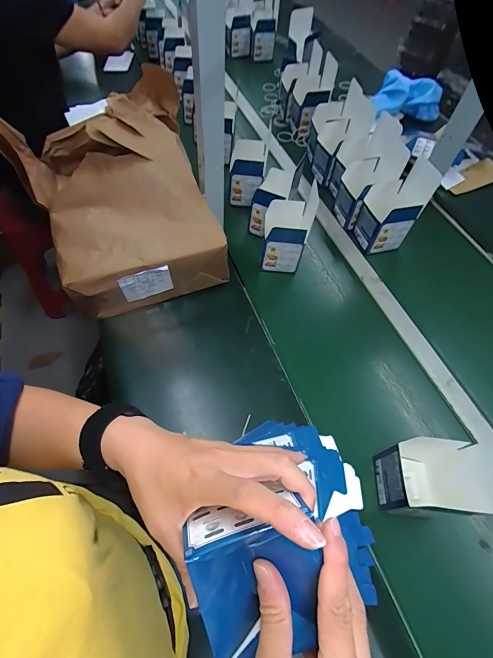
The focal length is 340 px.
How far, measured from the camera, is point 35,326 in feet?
4.809

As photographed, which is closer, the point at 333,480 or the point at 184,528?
the point at 184,528

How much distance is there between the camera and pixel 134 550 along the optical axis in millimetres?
292

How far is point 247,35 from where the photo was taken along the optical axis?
111.2 cm

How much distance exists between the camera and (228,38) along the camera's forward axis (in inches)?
43.00

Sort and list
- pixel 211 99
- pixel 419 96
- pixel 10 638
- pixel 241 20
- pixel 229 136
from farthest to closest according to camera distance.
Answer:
pixel 241 20
pixel 419 96
pixel 229 136
pixel 211 99
pixel 10 638

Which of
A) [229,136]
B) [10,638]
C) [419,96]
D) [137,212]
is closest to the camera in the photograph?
[10,638]

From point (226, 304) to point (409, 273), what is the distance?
37.7 cm

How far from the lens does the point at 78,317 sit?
1.482m

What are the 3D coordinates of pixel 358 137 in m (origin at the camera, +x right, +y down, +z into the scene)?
(0.240, -0.427, 0.792)

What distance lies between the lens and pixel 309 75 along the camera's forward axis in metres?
0.957

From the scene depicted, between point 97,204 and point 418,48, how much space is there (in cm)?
210.1

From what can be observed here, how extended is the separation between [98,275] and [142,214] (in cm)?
15.8

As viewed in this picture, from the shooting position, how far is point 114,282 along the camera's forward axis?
0.589 metres

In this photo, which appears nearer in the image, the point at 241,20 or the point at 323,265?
the point at 323,265

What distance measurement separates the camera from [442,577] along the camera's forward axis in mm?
502

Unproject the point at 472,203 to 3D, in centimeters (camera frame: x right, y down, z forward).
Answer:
(51.9, -29.1, 85.7)

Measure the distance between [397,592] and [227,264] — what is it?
60.3 cm

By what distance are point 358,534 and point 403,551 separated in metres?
0.146

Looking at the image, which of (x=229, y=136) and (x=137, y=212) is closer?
(x=137, y=212)

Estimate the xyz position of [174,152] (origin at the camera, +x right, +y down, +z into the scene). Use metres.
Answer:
(-0.160, -0.378, 0.715)

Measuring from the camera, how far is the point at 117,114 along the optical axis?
68.0 centimetres

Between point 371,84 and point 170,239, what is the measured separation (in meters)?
1.048
